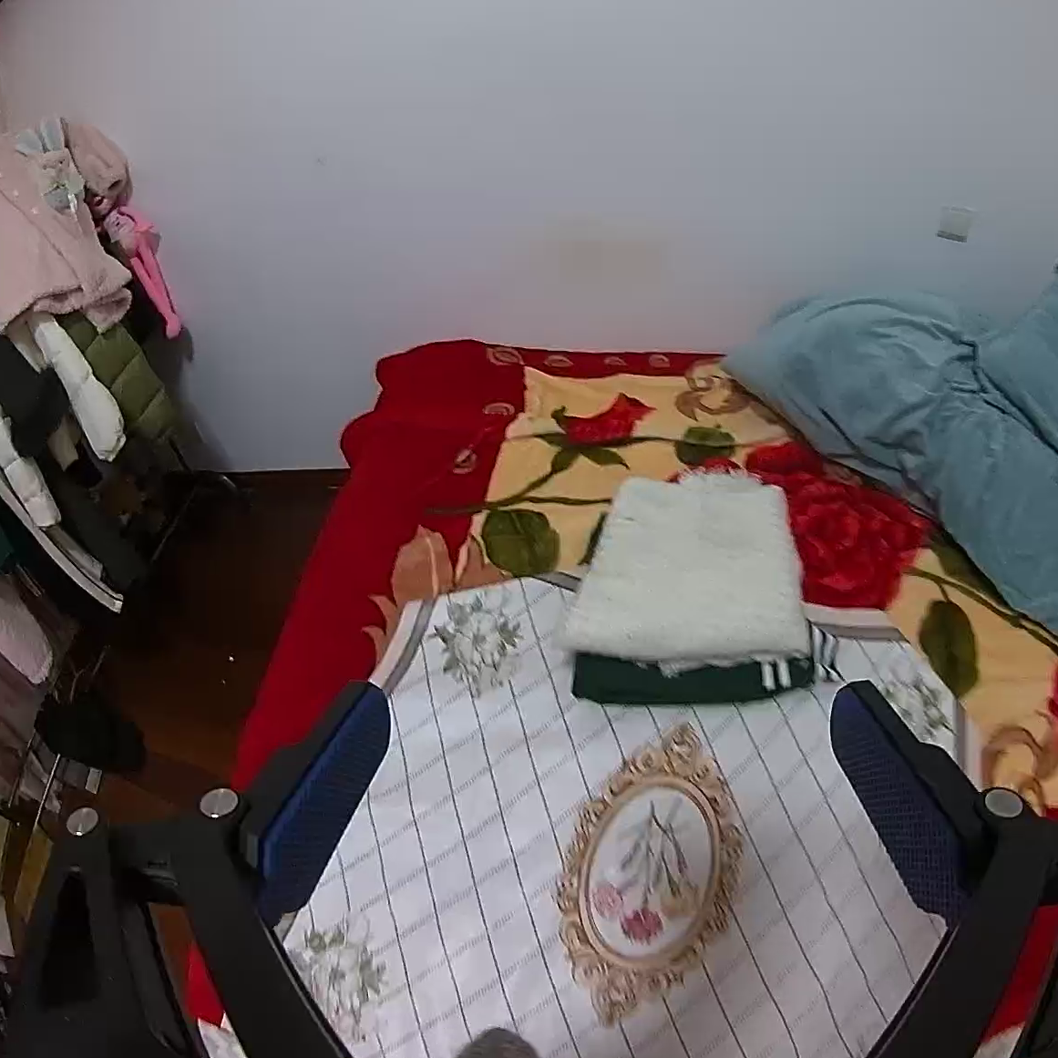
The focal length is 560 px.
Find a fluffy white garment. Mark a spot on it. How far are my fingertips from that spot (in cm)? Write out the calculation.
Where the fingertips would meet: at (605, 662), depth: about 13.1 cm
Fluffy white garment: at (695, 565), depth: about 65.5 cm
Ahead = object depth - fingertip depth = 65.5 - 13.1 = 52.4 cm
Right of the fingertips: about 10.6 cm
Down from the fingertips: about 2.3 cm
Distance = sqrt(ahead^2 + right^2 + down^2) = sqrt(52.4^2 + 10.6^2 + 2.3^2) = 53.5 cm
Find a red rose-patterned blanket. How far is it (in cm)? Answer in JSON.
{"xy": [488, 458], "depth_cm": 101.0}
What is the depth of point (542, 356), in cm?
123.0
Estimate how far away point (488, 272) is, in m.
1.112
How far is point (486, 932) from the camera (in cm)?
48.7
